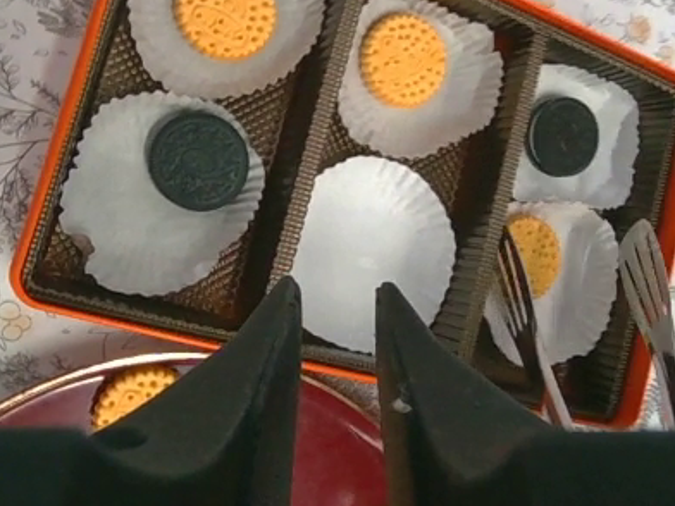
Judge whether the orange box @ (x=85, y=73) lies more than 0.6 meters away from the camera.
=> no
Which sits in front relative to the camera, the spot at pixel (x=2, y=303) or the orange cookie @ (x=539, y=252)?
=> the spot at pixel (x=2, y=303)
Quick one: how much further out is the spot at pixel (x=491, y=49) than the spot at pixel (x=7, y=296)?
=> about 0.055 meters
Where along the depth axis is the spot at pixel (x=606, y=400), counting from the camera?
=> about 0.413 meters
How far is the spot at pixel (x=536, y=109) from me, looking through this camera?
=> about 0.417 meters
